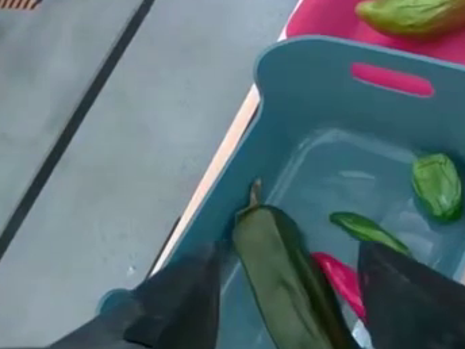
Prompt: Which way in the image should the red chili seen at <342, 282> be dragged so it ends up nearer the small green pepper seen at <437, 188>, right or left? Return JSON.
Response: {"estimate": "right"}

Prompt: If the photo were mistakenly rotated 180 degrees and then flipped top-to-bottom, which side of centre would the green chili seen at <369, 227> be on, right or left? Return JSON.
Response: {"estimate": "left"}

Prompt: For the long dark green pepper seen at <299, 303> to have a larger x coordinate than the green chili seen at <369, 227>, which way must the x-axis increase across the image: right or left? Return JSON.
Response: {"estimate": "left"}

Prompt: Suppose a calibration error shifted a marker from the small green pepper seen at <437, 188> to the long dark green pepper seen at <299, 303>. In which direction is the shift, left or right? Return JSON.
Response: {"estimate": "left"}

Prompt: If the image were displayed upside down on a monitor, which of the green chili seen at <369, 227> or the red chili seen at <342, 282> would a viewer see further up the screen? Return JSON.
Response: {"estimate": "the red chili"}

